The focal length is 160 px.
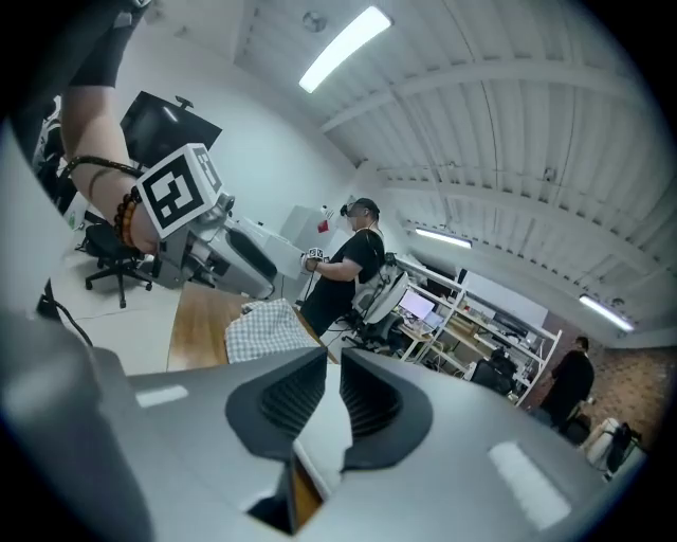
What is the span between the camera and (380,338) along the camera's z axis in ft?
7.060

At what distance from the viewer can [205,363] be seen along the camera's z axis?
0.298m
